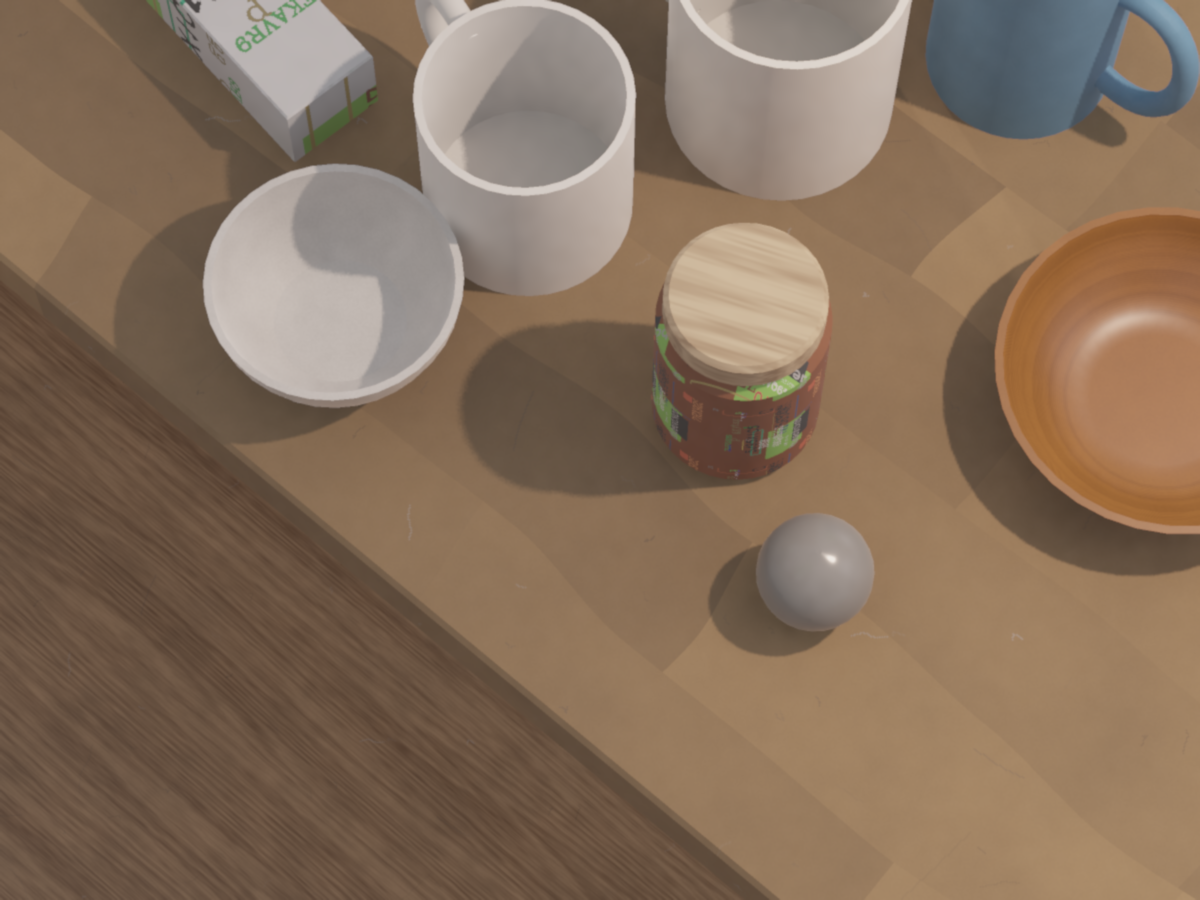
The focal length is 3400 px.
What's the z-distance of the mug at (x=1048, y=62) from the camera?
127 centimeters
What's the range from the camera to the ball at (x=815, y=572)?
121 centimeters
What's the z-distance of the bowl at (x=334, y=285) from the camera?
130 centimeters
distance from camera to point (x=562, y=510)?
127 centimeters
